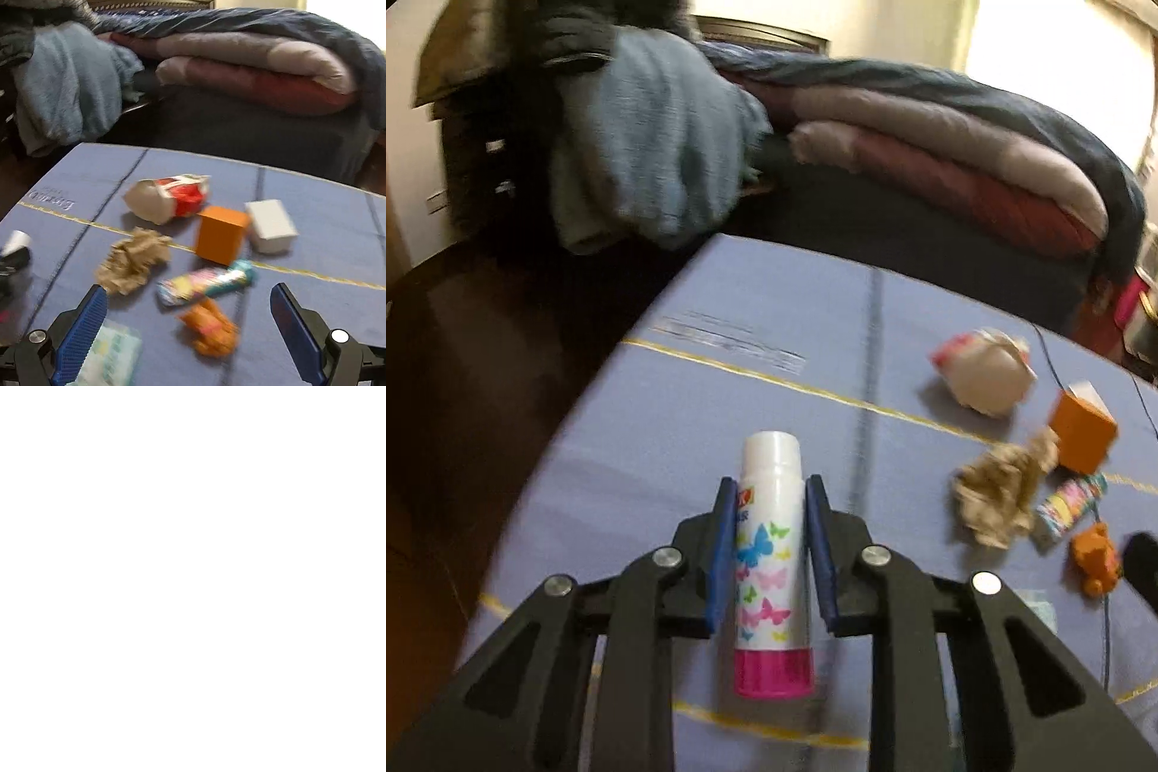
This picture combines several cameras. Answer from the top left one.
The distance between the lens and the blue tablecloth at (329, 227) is 23.4cm.
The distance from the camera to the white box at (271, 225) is 21.0cm.
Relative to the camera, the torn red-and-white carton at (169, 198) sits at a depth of 20.7cm.
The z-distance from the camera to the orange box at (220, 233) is 18.1cm.
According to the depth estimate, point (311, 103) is 40.8cm from the camera.
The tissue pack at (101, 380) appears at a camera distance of 11.1cm.
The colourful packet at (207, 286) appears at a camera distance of 17.2cm.
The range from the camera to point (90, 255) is 20.6cm.
